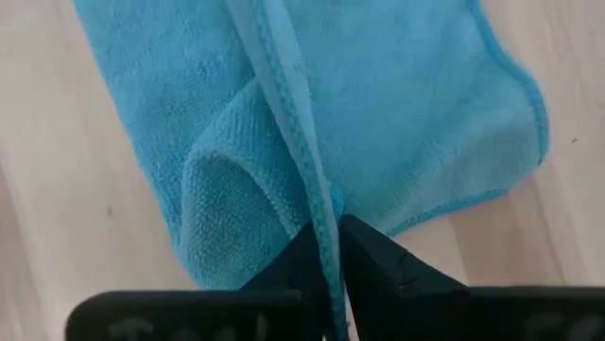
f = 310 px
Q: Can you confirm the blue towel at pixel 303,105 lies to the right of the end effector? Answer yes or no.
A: No
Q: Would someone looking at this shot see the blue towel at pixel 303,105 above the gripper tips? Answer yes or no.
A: Yes
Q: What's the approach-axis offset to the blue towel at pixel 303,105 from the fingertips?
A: 14 millimetres
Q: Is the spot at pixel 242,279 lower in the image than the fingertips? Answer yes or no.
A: Yes
